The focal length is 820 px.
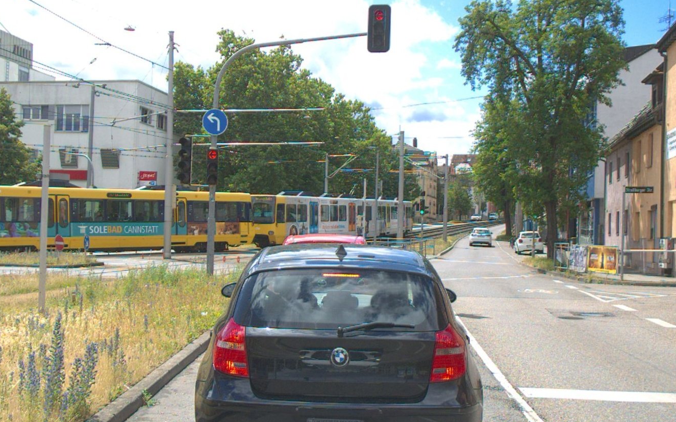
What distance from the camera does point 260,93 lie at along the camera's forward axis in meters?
72.2

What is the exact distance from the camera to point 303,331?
14.5 ft

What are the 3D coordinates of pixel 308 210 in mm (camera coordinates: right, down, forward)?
(-2055, -15, 57148)

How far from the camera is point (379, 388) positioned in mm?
4359

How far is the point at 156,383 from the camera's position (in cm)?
757

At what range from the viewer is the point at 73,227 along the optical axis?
41.8m

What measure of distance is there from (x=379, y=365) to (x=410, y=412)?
0.29 m

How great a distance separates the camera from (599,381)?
888 cm

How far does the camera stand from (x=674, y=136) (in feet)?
101

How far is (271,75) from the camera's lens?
74.8m

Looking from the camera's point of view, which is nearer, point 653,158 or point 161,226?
point 653,158

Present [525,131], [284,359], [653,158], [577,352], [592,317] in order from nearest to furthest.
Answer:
[284,359] < [577,352] < [592,317] < [653,158] < [525,131]

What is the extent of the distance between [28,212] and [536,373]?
3827cm

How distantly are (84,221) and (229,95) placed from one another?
110 feet

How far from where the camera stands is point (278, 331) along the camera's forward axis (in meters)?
4.47

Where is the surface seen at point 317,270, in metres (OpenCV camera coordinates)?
(-0.11, 0.32, 4.60)

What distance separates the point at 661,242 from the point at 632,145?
871cm

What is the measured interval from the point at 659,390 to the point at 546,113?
2965 cm

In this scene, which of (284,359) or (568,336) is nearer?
(284,359)

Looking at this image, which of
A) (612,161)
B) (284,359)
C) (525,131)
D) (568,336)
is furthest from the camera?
(612,161)

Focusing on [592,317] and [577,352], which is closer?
[577,352]

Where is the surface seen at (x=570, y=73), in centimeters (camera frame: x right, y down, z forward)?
(1007, -571, 3632)

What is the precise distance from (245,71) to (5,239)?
124 feet
